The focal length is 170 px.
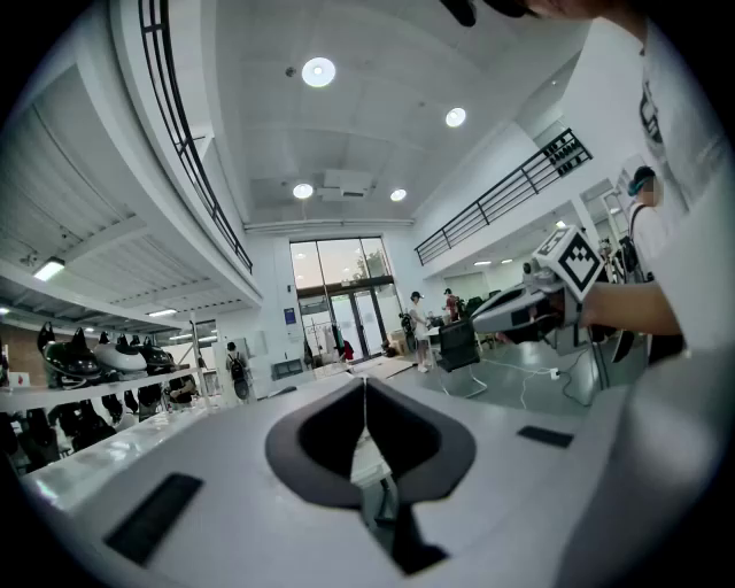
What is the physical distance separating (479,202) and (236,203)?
651.4cm

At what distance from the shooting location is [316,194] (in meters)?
4.618

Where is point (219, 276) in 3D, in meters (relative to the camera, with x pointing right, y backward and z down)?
(-2.124, -2.067, -0.262)

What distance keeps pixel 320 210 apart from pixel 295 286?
8.681 ft

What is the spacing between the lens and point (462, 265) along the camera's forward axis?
221.22 inches

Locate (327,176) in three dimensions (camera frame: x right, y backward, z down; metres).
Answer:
(-1.022, -4.032, -3.147)

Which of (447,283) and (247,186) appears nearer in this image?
(247,186)

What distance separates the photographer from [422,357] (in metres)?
3.429

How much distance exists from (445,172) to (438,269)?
3.233m

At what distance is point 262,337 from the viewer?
156.20 inches

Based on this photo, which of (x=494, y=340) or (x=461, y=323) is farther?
(x=494, y=340)

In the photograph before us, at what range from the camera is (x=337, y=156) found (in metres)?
3.617

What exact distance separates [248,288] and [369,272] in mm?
3801

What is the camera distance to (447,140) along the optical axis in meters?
3.436

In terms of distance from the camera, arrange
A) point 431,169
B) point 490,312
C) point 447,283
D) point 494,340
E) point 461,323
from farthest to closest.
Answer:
point 447,283, point 431,169, point 494,340, point 461,323, point 490,312

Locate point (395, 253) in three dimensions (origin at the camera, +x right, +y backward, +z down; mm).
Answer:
(1079, -6210, -1510)

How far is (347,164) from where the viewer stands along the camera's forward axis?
3932mm

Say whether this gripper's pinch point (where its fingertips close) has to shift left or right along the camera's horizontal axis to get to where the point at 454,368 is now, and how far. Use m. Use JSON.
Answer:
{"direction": "right", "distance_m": 1.040}

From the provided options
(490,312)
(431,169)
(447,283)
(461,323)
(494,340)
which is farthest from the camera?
(447,283)

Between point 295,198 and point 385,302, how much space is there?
4.430m

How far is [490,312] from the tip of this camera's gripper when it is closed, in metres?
0.179

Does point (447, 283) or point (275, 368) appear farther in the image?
point (447, 283)

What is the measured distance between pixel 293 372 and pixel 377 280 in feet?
12.752

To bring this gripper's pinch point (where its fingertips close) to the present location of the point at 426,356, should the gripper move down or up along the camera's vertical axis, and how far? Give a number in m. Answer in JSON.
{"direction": "down", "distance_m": 1.272}

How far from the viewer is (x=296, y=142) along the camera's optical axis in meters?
2.970

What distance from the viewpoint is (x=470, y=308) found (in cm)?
357.1

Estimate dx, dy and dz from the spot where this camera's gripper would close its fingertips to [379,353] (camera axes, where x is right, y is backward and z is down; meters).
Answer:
(0.417, -5.256, 1.843)
